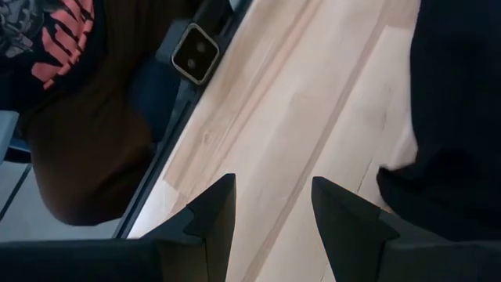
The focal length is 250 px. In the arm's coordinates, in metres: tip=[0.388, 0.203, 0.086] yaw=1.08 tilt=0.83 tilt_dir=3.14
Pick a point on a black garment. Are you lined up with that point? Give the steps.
Black garment: pixel (442, 191)
Where the gripper would land if it went straight down: (321, 205)
Offset right in the image ≈ 0.072 m
Offset up in the image ≈ 0.003 m
Image right, in the arm's axes = (cos(yaw), sin(yaw)) = (cos(1.08), sin(1.08)) = (0.471, 0.882)
Image up, in the arm's axes = (-sin(yaw), cos(yaw)) = (-0.882, 0.471)
Move = offset right · image right + offset up · image up = 0.072 · (0.471, 0.882) + 0.003 · (-0.882, 0.471) = (0.031, 0.065) m
Target = tip + move = (0.388, 0.203) + (0.031, 0.065) = (0.419, 0.268) m
Length of the move = √(0.031² + 0.065²) = 0.072 m
Lined up (within 0.02 m)? 0.072 ≥ 0.02, so no
